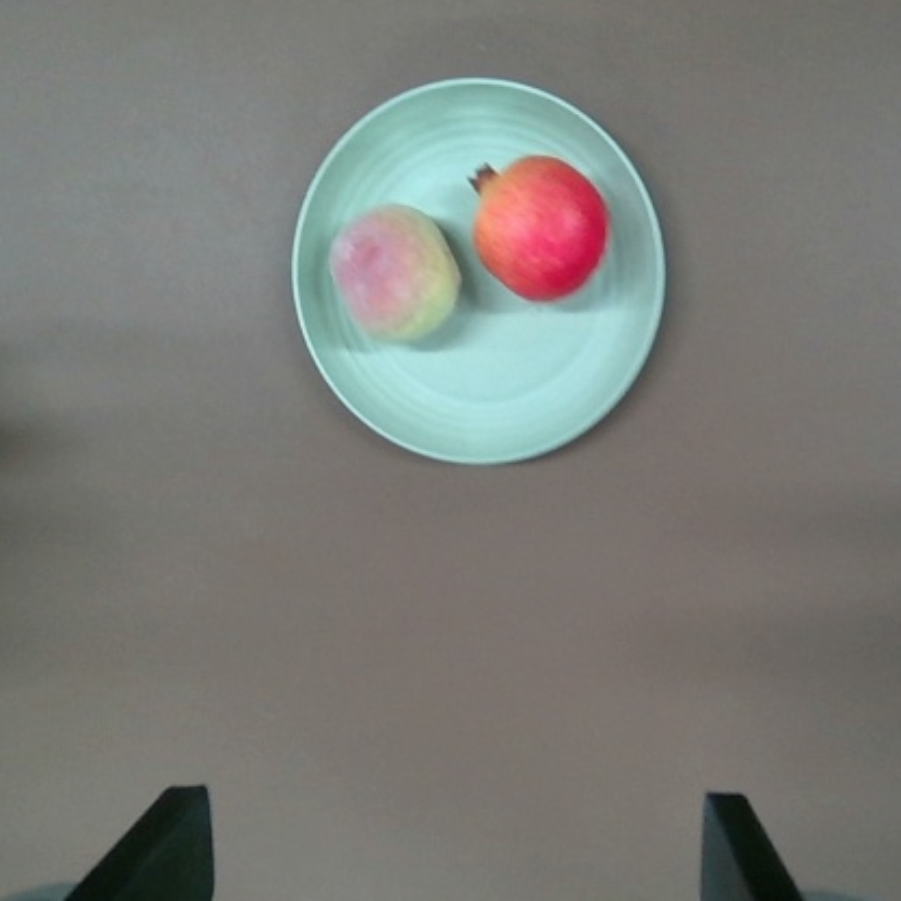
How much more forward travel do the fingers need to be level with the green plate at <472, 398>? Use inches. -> 15.4
